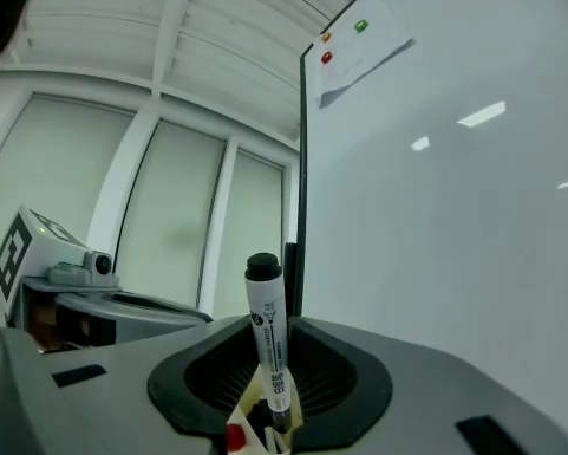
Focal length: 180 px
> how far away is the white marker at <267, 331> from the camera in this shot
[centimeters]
The camera is 8.6 cm from the white marker at <267, 331>.
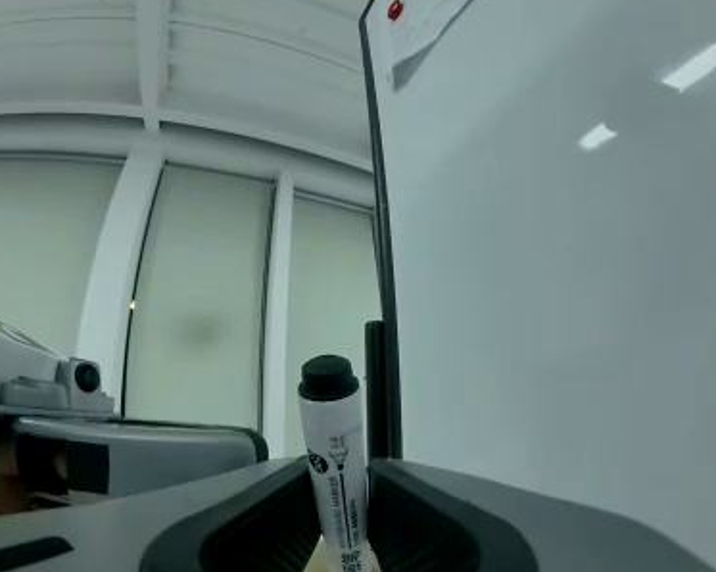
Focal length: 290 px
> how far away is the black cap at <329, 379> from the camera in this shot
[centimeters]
The camera is 7.7 cm from the black cap at <329, 379>.
